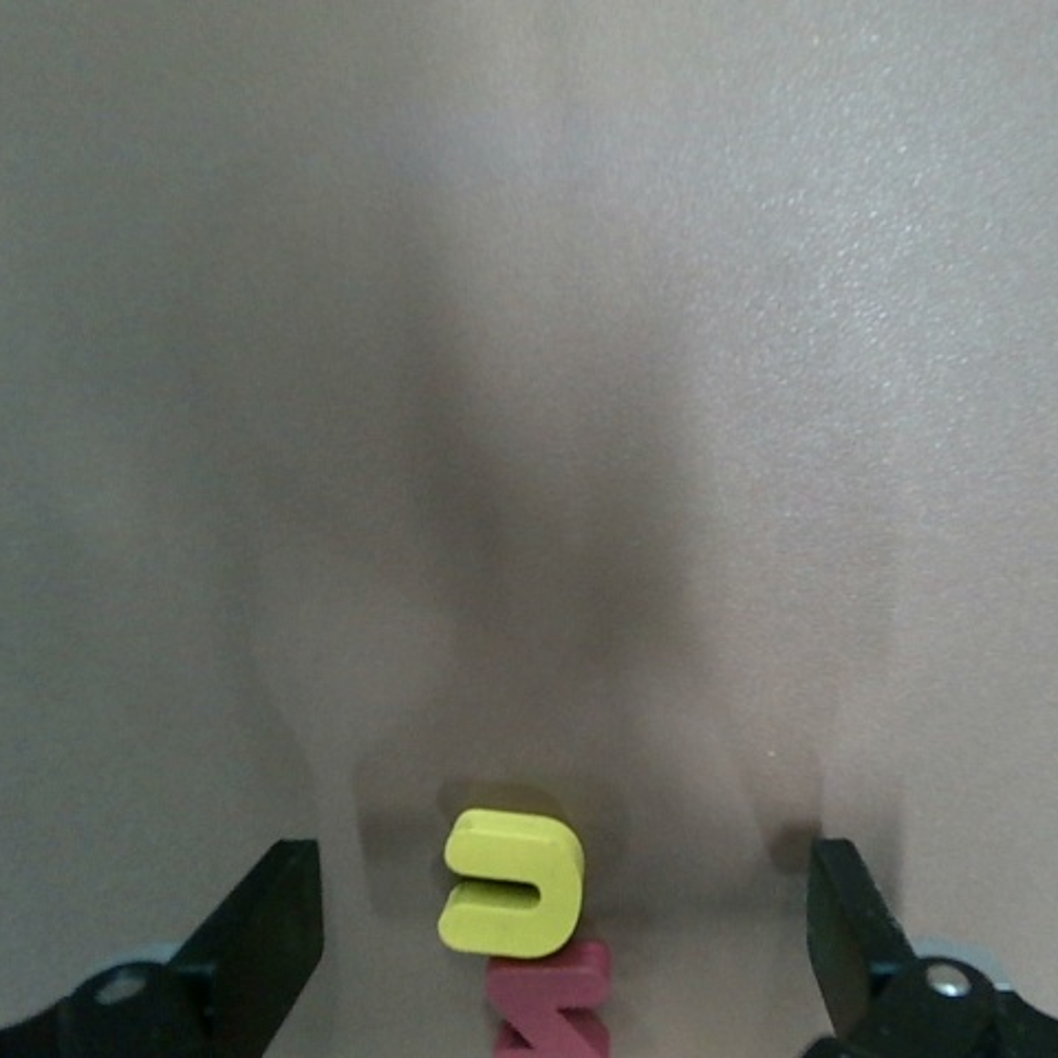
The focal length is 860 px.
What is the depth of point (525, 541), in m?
0.143
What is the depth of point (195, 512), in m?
0.143
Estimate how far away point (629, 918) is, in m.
0.156
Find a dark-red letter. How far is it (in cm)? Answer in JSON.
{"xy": [552, 1003], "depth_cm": 15.2}
